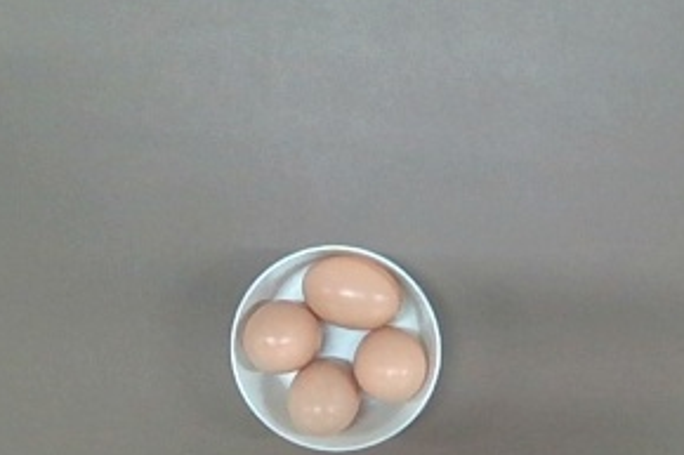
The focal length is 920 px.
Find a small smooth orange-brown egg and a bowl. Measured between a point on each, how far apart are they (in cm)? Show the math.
Small smooth orange-brown egg: pixel (392, 357), depth ≈ 51.7 cm
Bowl: pixel (267, 392), depth ≈ 53.3 cm
Offset across the image ≈ 7.7 cm
Depth offset = 53.3 − 51.7 = 1.6 cm
Straight-line distance = √(offset across the image² + depth offset²) = √(7.7² + 1.6²) = 7.9 cm
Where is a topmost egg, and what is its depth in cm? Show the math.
Location: (350, 288)
Edge pixels: (305, 292), (399, 292)
Size in pixels = 399 − 305 = 94 px
Actual size ≈ 5.4 cm
Depth = focal length × actual size / size in pixels = 920 × 5.4 / 94 = 52.9 cm
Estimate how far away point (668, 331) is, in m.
0.558
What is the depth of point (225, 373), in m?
0.567
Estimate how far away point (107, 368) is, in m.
0.568
